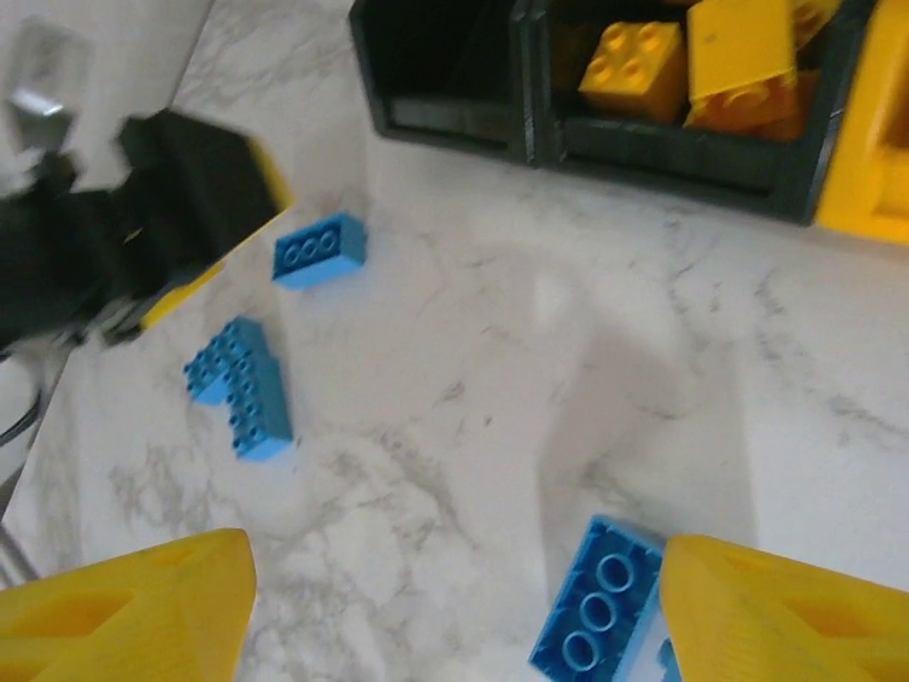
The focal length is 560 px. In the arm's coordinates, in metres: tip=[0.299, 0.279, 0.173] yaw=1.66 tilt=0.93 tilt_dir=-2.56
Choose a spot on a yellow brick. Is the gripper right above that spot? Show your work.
Yellow brick: at (743, 43)
Spot straight below the gripper: (677, 556)
Gap right in the picture: about 0.059 m
Gap up in the picture: about 0.168 m
Picture right, in the arm's axes = (cos(yaw), sin(yaw)) = (cos(1.66), sin(1.66)) = (-0.089, 0.996)
Picture up, in the arm's axes = (-sin(yaw), cos(yaw)) = (-0.996, -0.089)
Move = gap right * picture right + gap up * picture up = 0.059 * (-0.089, 0.996) + 0.168 * (-0.996, -0.089) = (-0.173, 0.044) m
New position = tip + move = (0.299, 0.279) + (-0.173, 0.044) = (0.126, 0.323) m
Distance to move = sqrt((-0.173)^2 + 0.044^2) = 0.179 m
Lined up (within 0.02 m)? 0.179 >= 0.02, so no
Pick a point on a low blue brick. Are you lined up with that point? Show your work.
Low blue brick: at (260, 422)
Spot straight below the gripper: (677, 556)
Gap right in the picture: about -0.230 m
Gap up in the picture: about 0.075 m
Picture right, in the arm's axes = (cos(yaw), sin(yaw)) = (cos(1.66), sin(1.66)) = (-0.089, 0.996)
Picture up, in the arm's axes = (-sin(yaw), cos(yaw)) = (-0.996, -0.089)
Move = gap right * picture right + gap up * picture up = -0.230 * (-0.089, 0.996) + 0.075 * (-0.996, -0.089) = (-0.054, -0.236) m
New position = tip + move = (0.299, 0.279) + (-0.054, -0.236) = (0.245, 0.043) m
Distance to move = sqrt((-0.054)^2 + (-0.236)^2) = 0.242 m
Lined up (within 0.02 m)? 0.242 >= 0.02, so no
